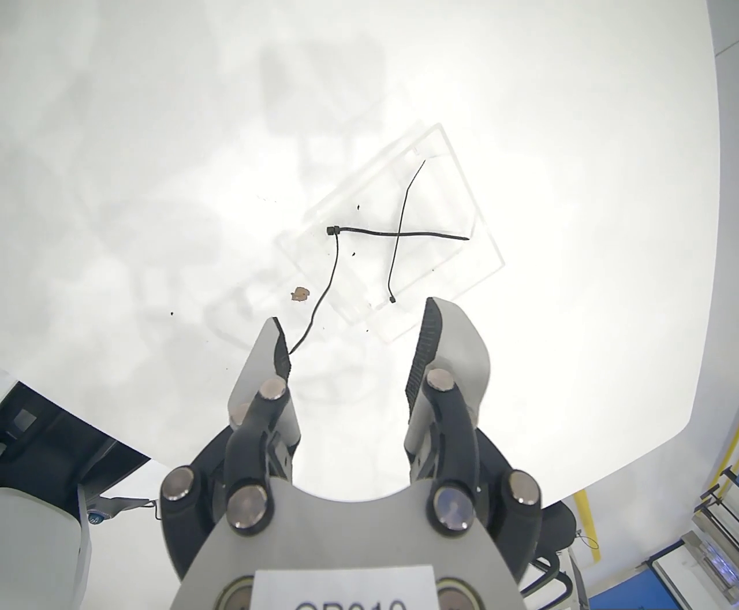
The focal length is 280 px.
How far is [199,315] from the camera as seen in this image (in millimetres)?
210

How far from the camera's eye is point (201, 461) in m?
0.076

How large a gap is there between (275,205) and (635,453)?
26.25 inches

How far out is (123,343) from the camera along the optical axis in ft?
0.690

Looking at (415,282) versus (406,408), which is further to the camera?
(406,408)

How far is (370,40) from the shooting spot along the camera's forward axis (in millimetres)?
149

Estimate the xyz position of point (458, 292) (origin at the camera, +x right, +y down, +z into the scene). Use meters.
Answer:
(0.077, -0.002, 0.237)

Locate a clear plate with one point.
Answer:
(461, 190)

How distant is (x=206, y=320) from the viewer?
213mm

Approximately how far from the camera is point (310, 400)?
0.876ft

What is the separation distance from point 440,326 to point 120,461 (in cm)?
80.8

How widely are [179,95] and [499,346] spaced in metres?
0.311

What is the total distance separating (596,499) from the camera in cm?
185.5

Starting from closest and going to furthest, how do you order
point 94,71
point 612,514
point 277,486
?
1. point 277,486
2. point 94,71
3. point 612,514

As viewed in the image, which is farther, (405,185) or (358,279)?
(358,279)

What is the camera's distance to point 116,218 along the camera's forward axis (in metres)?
0.170

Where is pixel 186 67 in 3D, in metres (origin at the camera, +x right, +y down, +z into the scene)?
(-0.097, -0.123, 0.141)

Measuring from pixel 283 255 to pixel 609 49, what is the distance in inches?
10.34
